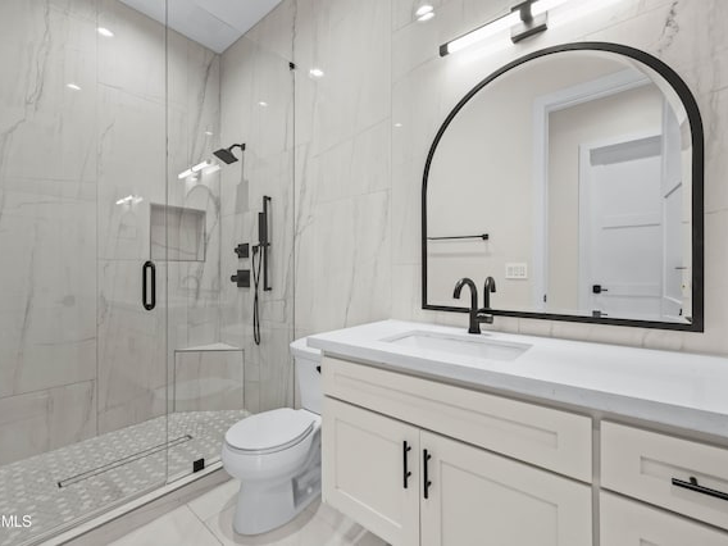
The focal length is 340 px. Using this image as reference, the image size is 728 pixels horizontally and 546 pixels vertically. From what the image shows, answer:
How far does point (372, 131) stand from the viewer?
1.82 m

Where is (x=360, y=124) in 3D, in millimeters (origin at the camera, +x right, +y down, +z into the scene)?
(-22, -811, 1867)

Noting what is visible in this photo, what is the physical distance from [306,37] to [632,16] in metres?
1.72

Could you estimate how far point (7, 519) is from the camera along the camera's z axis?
1.36 meters

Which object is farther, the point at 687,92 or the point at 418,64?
the point at 418,64

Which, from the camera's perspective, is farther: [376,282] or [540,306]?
[376,282]

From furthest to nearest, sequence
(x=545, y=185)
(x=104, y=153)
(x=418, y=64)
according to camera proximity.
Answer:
1. (x=104, y=153)
2. (x=418, y=64)
3. (x=545, y=185)

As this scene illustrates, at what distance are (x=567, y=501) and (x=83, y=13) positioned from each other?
10.0 feet

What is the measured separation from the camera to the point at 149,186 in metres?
2.06

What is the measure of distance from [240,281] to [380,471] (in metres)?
1.46

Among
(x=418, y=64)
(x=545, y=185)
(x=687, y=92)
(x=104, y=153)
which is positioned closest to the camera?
(x=687, y=92)

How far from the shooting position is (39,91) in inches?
66.2

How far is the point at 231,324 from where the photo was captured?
6.99 ft

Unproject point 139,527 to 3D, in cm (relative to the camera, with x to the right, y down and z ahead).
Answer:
(-98, 111, 144)

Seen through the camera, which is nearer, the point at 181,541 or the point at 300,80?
the point at 181,541

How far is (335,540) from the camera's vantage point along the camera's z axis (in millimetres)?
1404

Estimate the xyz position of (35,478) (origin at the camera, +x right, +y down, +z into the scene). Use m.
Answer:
(-1.59, 0.99, 1.58)

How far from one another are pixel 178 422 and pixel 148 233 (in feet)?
3.84

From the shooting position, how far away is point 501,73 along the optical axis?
4.65 ft

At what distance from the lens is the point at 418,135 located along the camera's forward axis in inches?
65.2

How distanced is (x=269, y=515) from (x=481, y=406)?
1129 mm

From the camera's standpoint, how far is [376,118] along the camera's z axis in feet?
5.90

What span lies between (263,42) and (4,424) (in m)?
2.76
